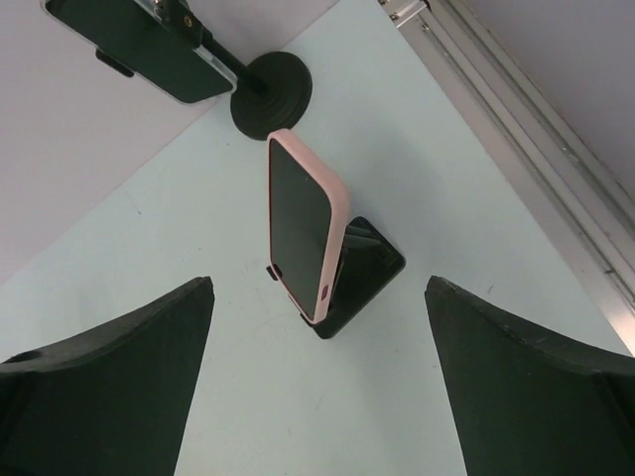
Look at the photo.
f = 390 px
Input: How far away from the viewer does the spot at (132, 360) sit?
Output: 8.7cm
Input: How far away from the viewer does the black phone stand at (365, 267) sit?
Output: 37.7cm
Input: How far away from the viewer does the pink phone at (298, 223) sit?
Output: 25.9cm
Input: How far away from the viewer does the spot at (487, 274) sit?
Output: 33.3cm
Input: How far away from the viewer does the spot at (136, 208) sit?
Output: 55.4cm
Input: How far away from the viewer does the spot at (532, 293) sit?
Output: 31.6cm
